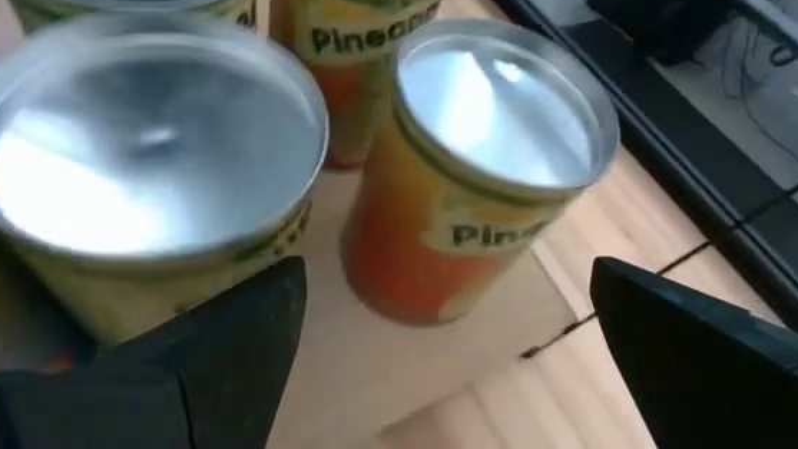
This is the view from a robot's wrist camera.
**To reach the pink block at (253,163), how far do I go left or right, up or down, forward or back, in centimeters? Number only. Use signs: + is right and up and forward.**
not in frame

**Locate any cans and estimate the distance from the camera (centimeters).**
(497,102), 13.1 centimetres

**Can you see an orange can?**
yes

